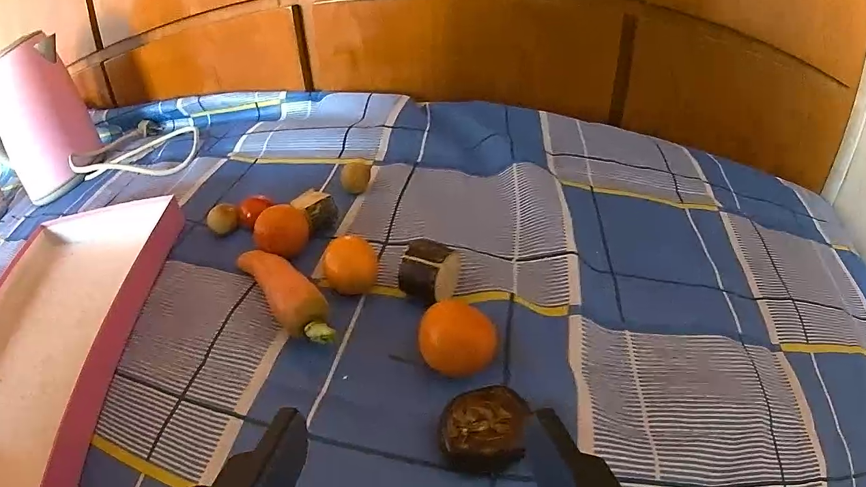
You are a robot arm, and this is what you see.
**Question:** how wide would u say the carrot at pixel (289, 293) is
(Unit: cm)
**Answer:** 3.1

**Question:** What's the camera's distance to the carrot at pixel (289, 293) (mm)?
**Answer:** 231

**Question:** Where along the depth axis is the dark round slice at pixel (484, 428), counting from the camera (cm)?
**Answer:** 17.2

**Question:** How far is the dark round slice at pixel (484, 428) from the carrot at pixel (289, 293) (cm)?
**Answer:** 13.1

